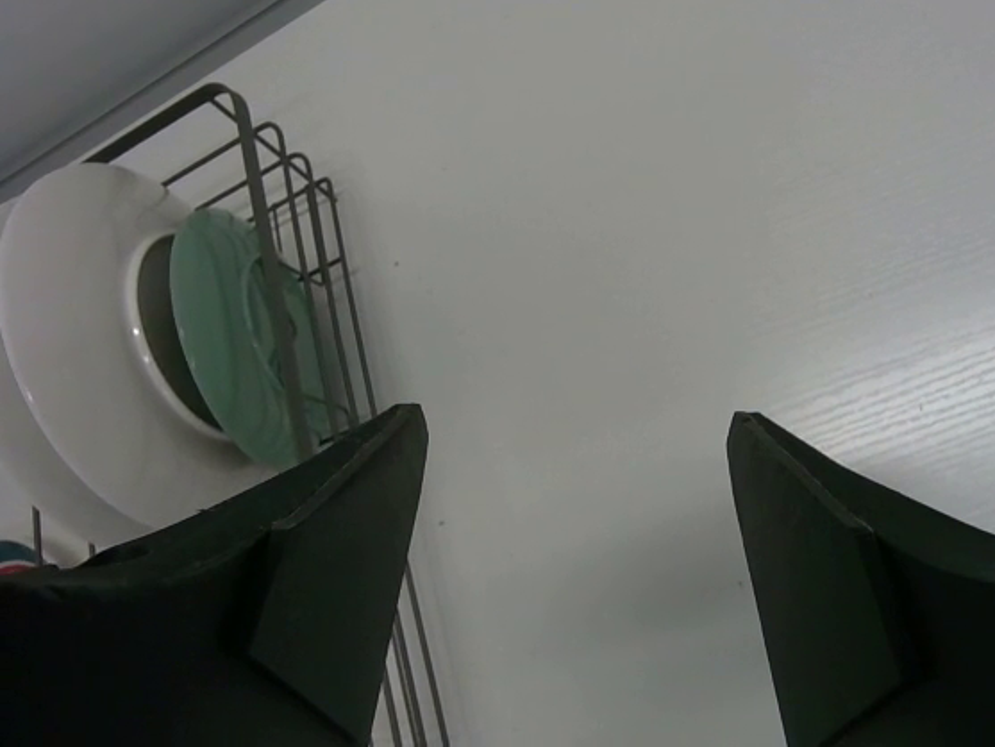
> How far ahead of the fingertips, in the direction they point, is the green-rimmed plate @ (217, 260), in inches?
7.0 inches
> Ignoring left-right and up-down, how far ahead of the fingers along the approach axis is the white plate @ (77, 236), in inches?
6.2 inches
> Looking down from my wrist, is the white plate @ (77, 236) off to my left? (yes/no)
yes
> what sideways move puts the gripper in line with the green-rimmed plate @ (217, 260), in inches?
7.1 inches left
